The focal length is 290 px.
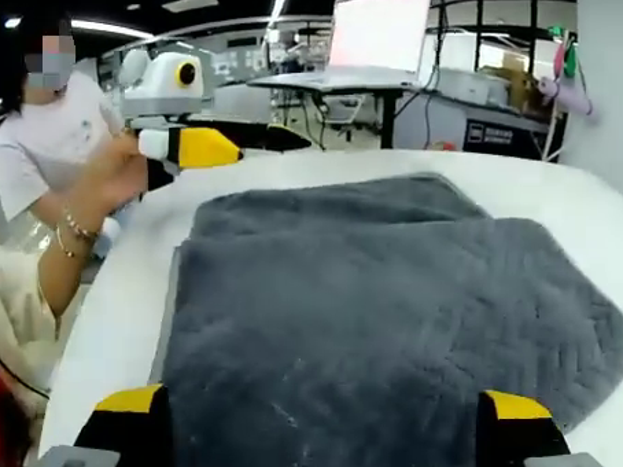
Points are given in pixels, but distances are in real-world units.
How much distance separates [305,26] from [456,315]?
7.376m

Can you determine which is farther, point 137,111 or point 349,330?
point 137,111

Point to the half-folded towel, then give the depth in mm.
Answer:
(390, 331), 166 mm

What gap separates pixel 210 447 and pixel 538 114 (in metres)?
2.845

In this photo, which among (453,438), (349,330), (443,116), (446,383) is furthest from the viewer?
(443,116)

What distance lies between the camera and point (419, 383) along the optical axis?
5.28 inches

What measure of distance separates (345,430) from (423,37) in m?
0.649

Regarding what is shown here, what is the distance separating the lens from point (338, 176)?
1.318 feet

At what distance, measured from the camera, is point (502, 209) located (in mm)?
328

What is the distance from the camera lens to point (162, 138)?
0.620 feet

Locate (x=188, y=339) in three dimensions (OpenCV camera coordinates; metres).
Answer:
(-0.078, 0.065, 0.162)

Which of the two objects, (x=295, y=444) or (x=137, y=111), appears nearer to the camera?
(x=295, y=444)

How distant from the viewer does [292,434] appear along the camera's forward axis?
4.49 inches

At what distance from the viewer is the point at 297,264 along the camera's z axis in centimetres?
21.9

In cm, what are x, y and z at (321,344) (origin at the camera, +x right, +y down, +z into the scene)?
(0.6, 6.4, 16.0)

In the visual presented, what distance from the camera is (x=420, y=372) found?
0.459 feet

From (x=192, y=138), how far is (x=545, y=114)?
9.042ft

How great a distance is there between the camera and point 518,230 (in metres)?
0.239
